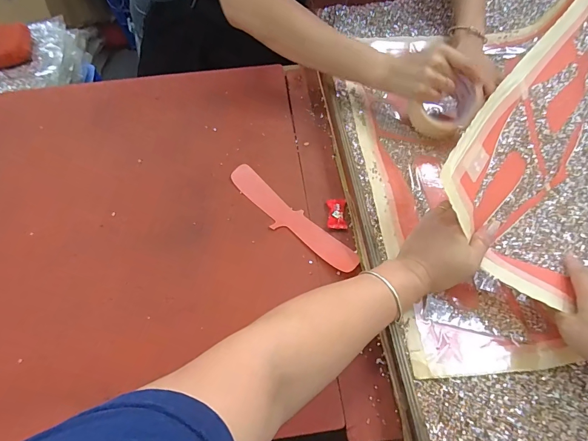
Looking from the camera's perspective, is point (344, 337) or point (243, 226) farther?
point (243, 226)

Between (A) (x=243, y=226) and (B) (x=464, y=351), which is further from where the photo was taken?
(A) (x=243, y=226)

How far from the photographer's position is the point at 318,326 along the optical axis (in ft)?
0.93

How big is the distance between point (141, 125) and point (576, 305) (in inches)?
24.51

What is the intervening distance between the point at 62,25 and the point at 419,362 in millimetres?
1169

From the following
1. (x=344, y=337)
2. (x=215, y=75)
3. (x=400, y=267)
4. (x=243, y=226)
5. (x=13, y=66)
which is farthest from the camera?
(x=13, y=66)

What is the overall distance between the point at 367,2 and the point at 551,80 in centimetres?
43.4

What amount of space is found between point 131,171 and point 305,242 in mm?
289

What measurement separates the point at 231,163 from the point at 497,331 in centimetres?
42.1

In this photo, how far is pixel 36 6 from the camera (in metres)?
1.42

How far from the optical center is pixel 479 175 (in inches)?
15.25

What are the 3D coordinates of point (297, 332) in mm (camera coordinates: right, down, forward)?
(3, 85, 271)

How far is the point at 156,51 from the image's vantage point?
0.77 metres

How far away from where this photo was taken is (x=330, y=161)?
0.55 meters

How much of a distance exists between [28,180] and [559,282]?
2.428ft

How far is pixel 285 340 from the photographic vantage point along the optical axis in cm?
26.3

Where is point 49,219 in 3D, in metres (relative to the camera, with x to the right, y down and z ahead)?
(-0.350, -0.001, 0.511)

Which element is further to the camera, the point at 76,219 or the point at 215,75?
the point at 215,75

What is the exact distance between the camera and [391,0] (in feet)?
2.45

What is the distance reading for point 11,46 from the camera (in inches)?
34.58

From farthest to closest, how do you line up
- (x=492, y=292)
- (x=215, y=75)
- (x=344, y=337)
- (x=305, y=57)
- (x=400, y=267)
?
1. (x=215, y=75)
2. (x=305, y=57)
3. (x=492, y=292)
4. (x=400, y=267)
5. (x=344, y=337)

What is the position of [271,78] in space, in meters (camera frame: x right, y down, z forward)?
(-0.040, -0.258, 0.649)

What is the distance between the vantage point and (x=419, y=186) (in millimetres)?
516
